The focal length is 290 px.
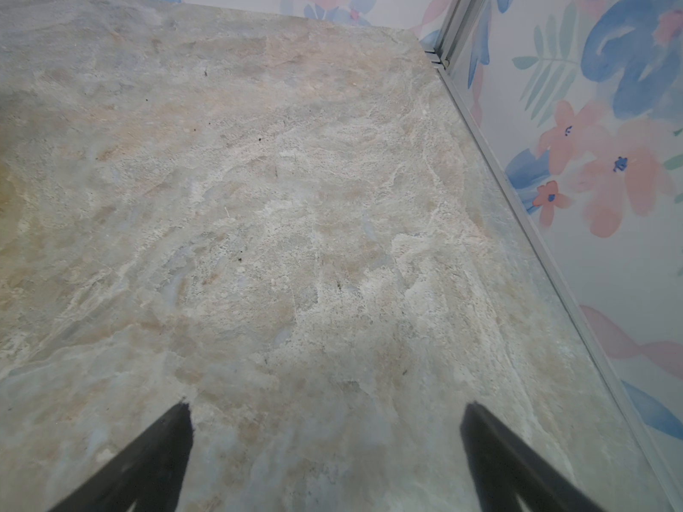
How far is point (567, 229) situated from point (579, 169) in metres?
0.059

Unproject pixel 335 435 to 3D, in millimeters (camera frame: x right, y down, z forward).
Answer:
(-4, 102, 174)

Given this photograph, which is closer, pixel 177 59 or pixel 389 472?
pixel 389 472

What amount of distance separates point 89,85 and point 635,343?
1.873 feet

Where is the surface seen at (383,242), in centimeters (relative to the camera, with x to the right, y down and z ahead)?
(3.5, -1.1, 25.0)

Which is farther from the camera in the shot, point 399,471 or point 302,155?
point 302,155

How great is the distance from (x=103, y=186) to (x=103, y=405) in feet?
0.524

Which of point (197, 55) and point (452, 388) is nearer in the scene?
point (452, 388)

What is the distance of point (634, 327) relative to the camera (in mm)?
270

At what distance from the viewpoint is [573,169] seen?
31.6cm

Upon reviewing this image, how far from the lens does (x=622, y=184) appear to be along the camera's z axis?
0.274 meters

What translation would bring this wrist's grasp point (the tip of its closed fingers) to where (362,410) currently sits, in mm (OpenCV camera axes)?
(18, 42, 89)

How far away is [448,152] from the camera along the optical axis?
0.328 m

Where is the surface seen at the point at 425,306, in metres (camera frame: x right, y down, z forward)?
(0.065, 0.037, 0.228)

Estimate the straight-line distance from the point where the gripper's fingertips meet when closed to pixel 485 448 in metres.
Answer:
0.047

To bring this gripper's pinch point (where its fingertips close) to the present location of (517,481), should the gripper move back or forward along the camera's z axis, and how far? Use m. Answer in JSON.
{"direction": "back", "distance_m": 0.023}

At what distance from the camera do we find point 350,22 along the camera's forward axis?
43.9cm

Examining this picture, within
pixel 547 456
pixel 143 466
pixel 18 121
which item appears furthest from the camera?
pixel 18 121

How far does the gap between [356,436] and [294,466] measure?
0.039 m

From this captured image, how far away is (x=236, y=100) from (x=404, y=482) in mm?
348

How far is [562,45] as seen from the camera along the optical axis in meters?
0.321

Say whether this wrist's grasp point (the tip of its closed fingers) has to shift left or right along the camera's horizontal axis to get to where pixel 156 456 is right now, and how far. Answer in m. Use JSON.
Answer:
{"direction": "left", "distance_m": 0.043}

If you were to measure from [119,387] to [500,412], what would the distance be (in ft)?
0.795

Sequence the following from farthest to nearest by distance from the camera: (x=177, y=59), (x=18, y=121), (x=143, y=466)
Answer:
(x=177, y=59), (x=18, y=121), (x=143, y=466)

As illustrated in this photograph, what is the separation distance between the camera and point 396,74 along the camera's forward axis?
0.391 metres

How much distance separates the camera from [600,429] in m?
0.207

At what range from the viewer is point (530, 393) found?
0.210 meters
